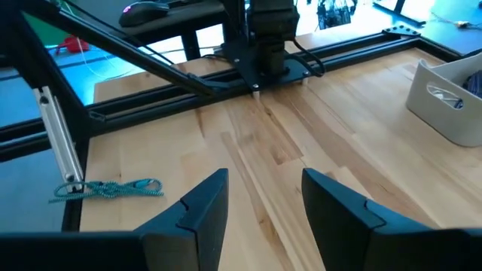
Aligning the TCP with the white bin near x=435, y=93 requires a shift to the right.
